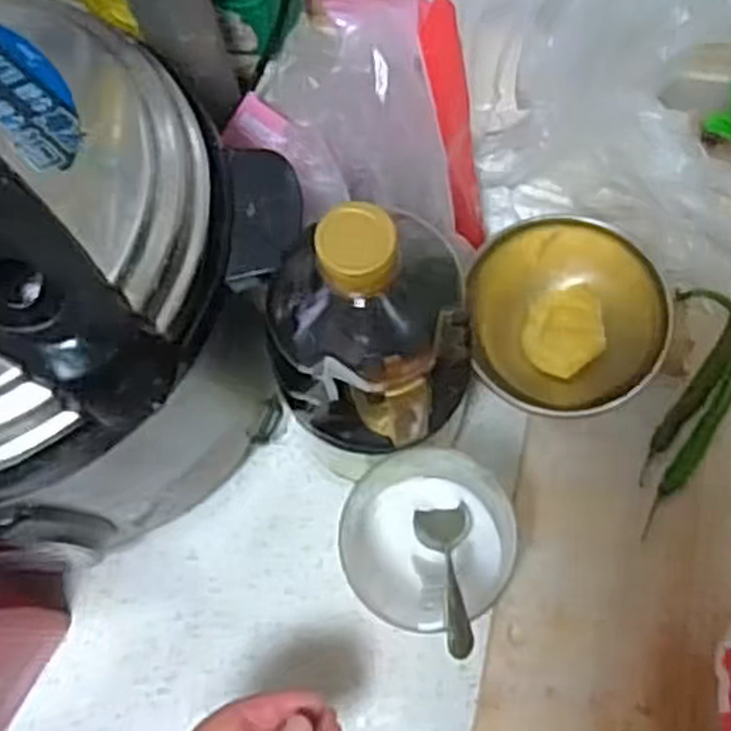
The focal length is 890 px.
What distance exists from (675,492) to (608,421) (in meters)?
0.063

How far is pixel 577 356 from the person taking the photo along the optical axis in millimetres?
583

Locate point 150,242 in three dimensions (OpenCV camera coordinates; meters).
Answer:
(-0.097, -0.056, 0.412)

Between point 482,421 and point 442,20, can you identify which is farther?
point 482,421

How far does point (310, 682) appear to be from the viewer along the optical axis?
1.968 feet

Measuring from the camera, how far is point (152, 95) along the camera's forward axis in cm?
43.4

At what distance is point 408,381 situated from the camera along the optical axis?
0.414m

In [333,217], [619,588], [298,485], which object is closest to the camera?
[333,217]

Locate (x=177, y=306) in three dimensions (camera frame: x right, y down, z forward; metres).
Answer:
(-0.088, -0.028, 0.426)

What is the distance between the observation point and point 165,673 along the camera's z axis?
1.982 ft

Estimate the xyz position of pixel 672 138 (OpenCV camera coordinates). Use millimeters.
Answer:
(203, -151, 571)

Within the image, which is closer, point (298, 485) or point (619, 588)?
point (619, 588)

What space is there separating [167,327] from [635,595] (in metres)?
0.343

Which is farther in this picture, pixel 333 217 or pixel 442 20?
pixel 442 20

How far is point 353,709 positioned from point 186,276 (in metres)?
0.319

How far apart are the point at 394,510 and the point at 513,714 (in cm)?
14.2

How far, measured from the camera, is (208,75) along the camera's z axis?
58.1cm

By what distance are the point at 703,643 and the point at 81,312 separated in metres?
0.420

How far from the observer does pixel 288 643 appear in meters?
0.606

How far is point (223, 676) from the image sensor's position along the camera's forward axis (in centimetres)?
60.3

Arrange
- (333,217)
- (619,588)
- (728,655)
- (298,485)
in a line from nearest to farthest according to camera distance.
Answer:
(333,217) < (728,655) < (619,588) < (298,485)

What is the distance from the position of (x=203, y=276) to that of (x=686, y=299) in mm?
342

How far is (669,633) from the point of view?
0.563 m
